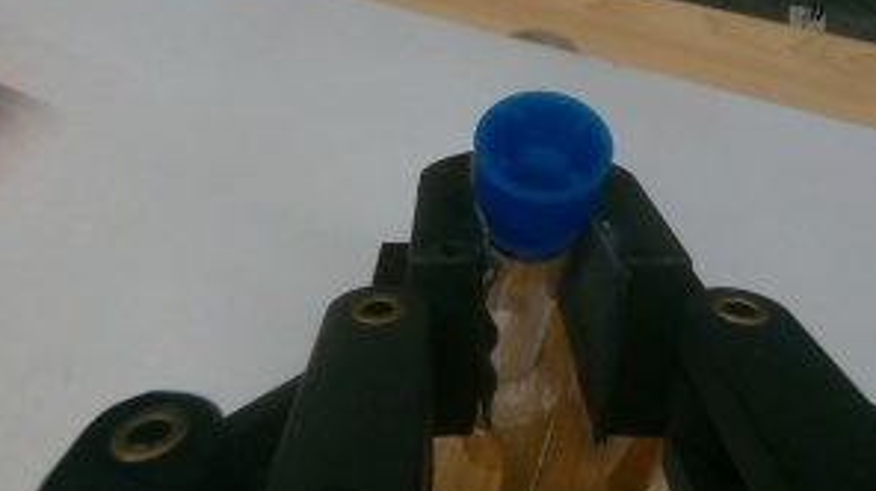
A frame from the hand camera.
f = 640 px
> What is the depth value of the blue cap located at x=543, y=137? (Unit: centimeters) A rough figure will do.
I'd estimate 9 cm.
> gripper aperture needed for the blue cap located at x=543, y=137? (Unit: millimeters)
Around 16 mm across.
